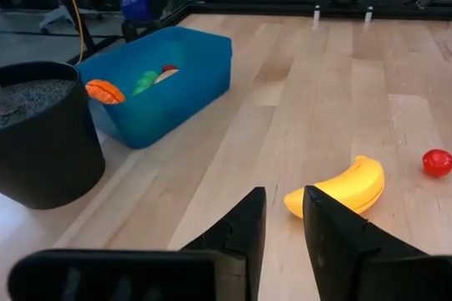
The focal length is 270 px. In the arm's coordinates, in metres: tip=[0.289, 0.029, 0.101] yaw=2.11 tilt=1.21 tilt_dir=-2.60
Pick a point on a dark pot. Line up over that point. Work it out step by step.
Dark pot: at (36, 134)
Where the gripper would land: below the image
Gap right in the image ≈ -0.171 m
Gap up in the image ≈ 0.087 m
Image right, in the arm's axes = (cos(yaw), sin(yaw)) = (cos(2.11), sin(2.11)) = (-0.513, 0.858)
Image up, in the arm's axes = (-sin(yaw), cos(yaw)) = (-0.858, -0.513)
Move = gap right * image right + gap up * image up = -0.171 * (-0.513, 0.858) + 0.087 * (-0.858, -0.513) = (0.013, -0.191) m
Goal = tip + move = (0.289, 0.029) + (0.013, -0.191) = (0.302, -0.162) m
Distance to move = sqrt(0.013^2 + (-0.191)^2) = 0.191 m
Lined up before the move (within 0.02 m)? 0.191 >= 0.02, so no
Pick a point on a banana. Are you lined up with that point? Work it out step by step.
Banana: at (341, 188)
Where the gripper would land: below the image
Gap right in the image ≈ 0.055 m
Gap up in the image ≈ 0.073 m
Image right, in the arm's axes = (cos(yaw), sin(yaw)) = (cos(2.11), sin(2.11)) = (-0.513, 0.858)
Image up, in the arm's axes = (-sin(yaw), cos(yaw)) = (-0.858, -0.513)
Move = gap right * image right + gap up * image up = 0.055 * (-0.513, 0.858) + 0.073 * (-0.858, -0.513) = (-0.091, 0.010) m
Goal = tip + move = (0.289, 0.029) + (-0.091, 0.010) = (0.198, 0.039) m
Distance to move = sqrt((-0.091)^2 + 0.010^2) = 0.092 m
Lined up (within 0.02 m)? 0.092 >= 0.02, so no
